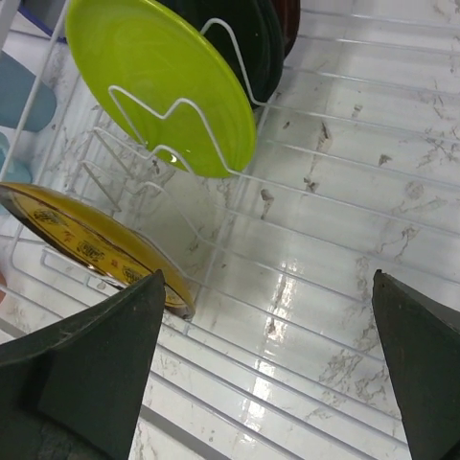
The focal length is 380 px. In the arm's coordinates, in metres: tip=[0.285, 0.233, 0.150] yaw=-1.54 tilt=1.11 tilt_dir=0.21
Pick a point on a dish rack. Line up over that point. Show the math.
Dish rack: at (418, 155)
Where the gripper would land: (334, 296)
Offset right in the picture ≈ 0.067 m
Offset up in the picture ≈ 0.097 m
Picture right, in the arm's axes = (cos(yaw), sin(yaw)) = (cos(-1.54), sin(-1.54)) = (0.031, -1.000)
Picture up, in the arm's axes = (-sin(yaw), cos(yaw)) = (1.000, 0.031)
Move = offset right · picture right + offset up · picture up = 0.067 · (0.031, -1.000) + 0.097 · (1.000, 0.031) = (0.099, -0.064) m
New position = tip + move = (0.285, 0.233) + (0.099, -0.064) = (0.384, 0.169) m
Distance to move = √(0.099² + (-0.064)²) = 0.118 m
Already lined up (within 0.02 m)? 0.118 ≥ 0.02, so no
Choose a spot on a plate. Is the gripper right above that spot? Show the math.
Plate: at (49, 220)
Where the gripper would land: (334, 296)
Offset right in the picture ≈ -0.196 m
Offset up in the picture ≈ 0.058 m
Picture right, in the arm's axes = (cos(yaw), sin(yaw)) = (cos(-1.54), sin(-1.54)) = (0.031, -1.000)
Picture up, in the arm's axes = (-sin(yaw), cos(yaw)) = (1.000, 0.031)
Move = offset right · picture right + offset up · picture up = -0.196 · (0.031, -1.000) + 0.058 · (1.000, 0.031) = (0.052, 0.198) m
New position = tip + move = (0.285, 0.233) + (0.052, 0.198) = (0.337, 0.431) m
Distance to move = √(0.052² + 0.198²) = 0.205 m
Lined up (within 0.02 m)? 0.205 ≥ 0.02, so no
